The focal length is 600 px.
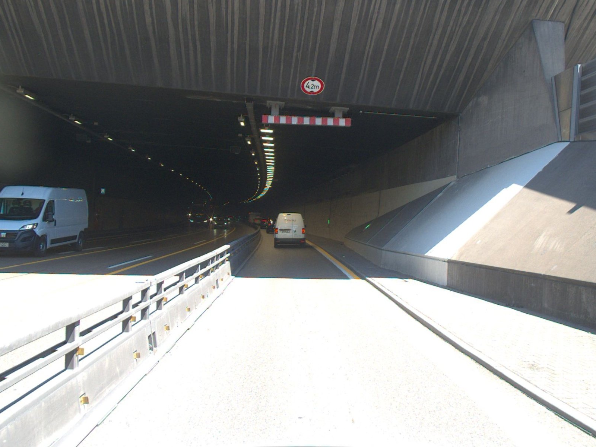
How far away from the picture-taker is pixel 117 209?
200 feet

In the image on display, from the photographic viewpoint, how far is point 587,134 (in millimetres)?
14245

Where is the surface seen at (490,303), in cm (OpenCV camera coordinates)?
(364, 145, 1140)

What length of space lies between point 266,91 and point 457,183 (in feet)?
21.9

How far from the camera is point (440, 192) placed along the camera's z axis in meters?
20.1

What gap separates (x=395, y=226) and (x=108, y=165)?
36.0 m

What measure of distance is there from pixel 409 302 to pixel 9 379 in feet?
28.3

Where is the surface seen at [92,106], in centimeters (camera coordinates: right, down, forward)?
(-783, -424, 2294)

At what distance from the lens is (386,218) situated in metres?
26.7

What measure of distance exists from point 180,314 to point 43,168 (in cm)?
3543

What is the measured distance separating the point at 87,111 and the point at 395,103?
12.3 m

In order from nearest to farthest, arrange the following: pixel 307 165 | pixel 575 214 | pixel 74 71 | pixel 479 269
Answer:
pixel 575 214 < pixel 479 269 < pixel 74 71 < pixel 307 165

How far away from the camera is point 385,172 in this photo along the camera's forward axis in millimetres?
30289

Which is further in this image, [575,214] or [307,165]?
[307,165]

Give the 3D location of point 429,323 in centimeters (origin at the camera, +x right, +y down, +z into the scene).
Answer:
(202, 148, 926)

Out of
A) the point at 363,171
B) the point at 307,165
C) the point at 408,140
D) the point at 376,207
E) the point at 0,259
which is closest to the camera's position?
the point at 0,259

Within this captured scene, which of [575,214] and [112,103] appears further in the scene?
[112,103]

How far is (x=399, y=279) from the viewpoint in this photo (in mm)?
15627

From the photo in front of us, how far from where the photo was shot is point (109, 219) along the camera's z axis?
189 ft

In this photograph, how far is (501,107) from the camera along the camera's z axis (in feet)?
58.4

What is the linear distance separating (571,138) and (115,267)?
13096mm

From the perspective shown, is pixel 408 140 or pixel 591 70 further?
pixel 408 140

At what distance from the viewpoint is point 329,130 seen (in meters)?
24.5
